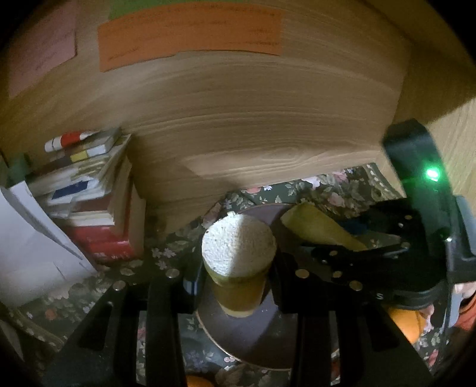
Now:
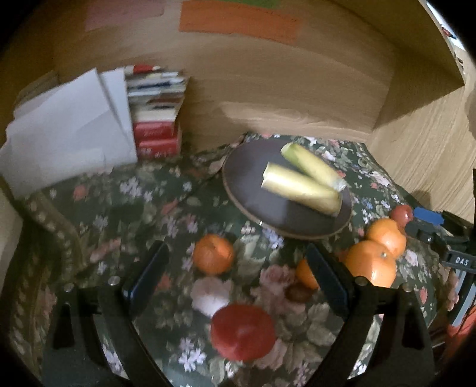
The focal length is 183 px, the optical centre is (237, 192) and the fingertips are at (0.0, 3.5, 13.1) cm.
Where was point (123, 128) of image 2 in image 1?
[62, 243]
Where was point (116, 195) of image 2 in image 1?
[82, 315]
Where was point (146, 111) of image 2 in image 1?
[78, 217]
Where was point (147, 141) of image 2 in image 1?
[96, 246]
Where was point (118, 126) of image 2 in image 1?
[55, 242]
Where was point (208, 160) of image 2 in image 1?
[176, 255]
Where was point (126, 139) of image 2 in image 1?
[70, 251]
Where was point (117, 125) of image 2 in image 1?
[54, 241]
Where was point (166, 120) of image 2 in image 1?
[104, 224]
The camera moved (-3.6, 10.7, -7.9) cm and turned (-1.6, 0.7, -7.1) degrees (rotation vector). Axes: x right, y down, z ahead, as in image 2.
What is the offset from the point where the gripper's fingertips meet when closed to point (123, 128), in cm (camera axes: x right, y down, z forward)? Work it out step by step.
Match in image 1: (62, 243)
Lens distortion: too large to triangulate
Depth ~ 19.2 cm
Right of the camera ~ -14.7 cm
Down from the camera ~ -8.2 cm
From the fingertips = (right, down, depth) - fingertips = (-14.7, -8.2, 19.2) - (0.0, 3.5, 13.1) = (-14.7, -11.7, 6.1) cm
Between the fingers? no
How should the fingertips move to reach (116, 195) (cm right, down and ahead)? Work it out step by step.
Match in image 1: (82, 315)
Lens distortion: too large to triangulate
Depth ~ 18.8 cm
Right of the camera ~ -14.9 cm
Down from the camera ~ 0.4 cm
From the fingertips = (right, down, depth) - fingertips = (-14.9, 0.4, 18.8) - (0.0, 3.5, 13.1) = (-14.9, -3.1, 5.7) cm
Between the fingers? no
